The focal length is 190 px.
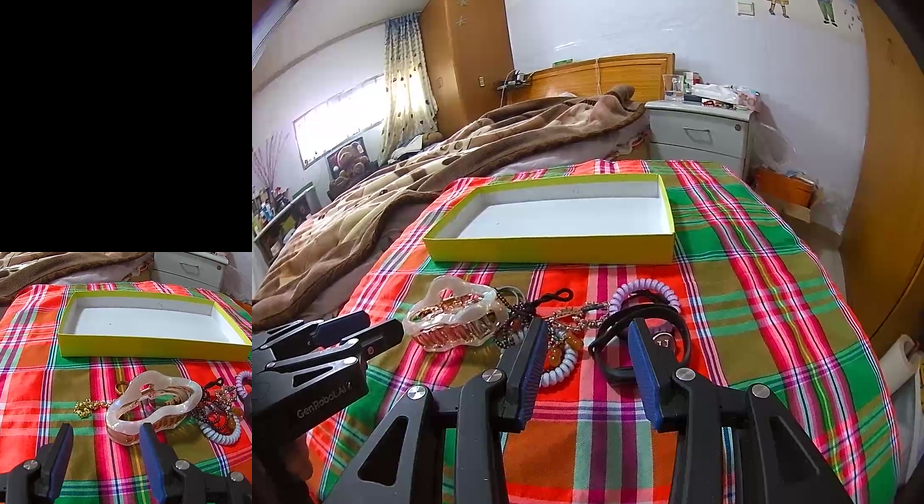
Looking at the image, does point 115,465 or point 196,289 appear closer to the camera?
point 115,465

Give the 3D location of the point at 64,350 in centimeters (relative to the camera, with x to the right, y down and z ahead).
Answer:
(-7.6, -3.5, 22.4)

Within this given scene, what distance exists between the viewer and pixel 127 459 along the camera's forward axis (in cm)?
15.1

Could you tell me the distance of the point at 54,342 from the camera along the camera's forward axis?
9.95 inches

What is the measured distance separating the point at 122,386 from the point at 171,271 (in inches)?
36.51

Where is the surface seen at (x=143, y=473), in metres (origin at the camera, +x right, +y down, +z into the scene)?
(0.016, 0.078, 0.143)

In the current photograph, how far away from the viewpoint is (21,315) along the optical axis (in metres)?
0.293

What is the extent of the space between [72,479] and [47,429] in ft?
0.178

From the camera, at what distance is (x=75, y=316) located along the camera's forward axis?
0.300 meters

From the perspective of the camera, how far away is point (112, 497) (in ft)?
0.416

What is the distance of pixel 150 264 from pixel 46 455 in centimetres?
108.6

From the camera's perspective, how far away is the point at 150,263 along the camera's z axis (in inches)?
36.04

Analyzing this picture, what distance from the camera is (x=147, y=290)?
0.396 metres

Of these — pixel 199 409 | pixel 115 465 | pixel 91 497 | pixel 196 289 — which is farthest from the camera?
pixel 196 289

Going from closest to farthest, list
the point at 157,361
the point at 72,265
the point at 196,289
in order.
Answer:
the point at 157,361 < the point at 196,289 < the point at 72,265

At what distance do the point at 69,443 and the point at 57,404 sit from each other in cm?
8.4

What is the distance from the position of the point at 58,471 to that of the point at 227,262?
1051 millimetres

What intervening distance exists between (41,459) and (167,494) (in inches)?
2.30

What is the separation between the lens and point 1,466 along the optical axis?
12.6 cm

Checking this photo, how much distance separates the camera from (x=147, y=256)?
0.897 meters

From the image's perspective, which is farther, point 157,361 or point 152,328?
point 152,328

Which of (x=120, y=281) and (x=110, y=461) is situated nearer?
(x=110, y=461)

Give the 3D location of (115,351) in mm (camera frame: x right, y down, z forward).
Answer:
(-12, -33, 231)
